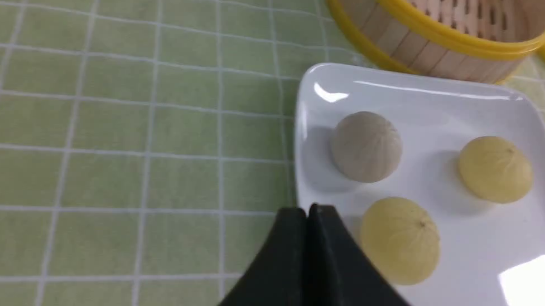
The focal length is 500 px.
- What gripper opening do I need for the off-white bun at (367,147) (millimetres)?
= 49
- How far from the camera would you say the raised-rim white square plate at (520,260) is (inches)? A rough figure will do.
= 14
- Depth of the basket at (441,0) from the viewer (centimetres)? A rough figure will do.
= 50
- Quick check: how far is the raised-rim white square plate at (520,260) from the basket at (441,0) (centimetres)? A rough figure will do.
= 25
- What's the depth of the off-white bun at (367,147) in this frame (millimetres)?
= 343
